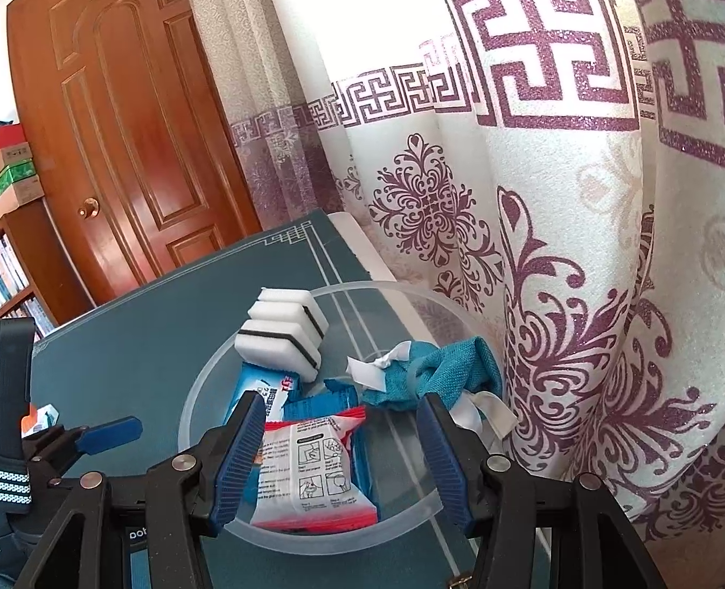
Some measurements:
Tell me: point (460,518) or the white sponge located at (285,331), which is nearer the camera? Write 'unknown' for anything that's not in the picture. Point (460,518)
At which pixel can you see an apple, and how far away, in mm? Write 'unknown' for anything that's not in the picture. unknown
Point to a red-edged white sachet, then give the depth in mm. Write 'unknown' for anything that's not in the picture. (309,473), 140 mm
